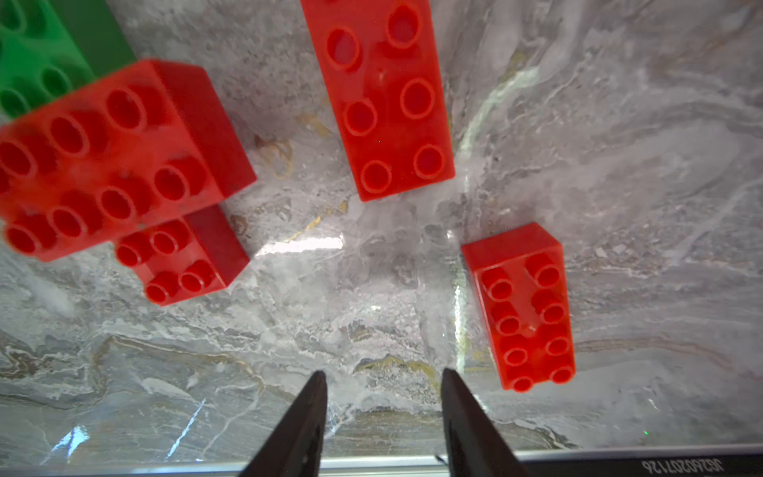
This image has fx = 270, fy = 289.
How far is the red two-by-four brick @ <515, 262> from my fingertips? Answer in centimeters. A rough figure will do. Number only.
6
What's the approach distance from the fingertips to the green brick @ <64, 45>? Answer in centimeters. A rough figure will do. Number only.
2
How far do the fingertips need to slide left or right to match up with the green brick @ <64, 45>? Answer in centimeters. A rough figure will do. Number only. Positive means left.
9
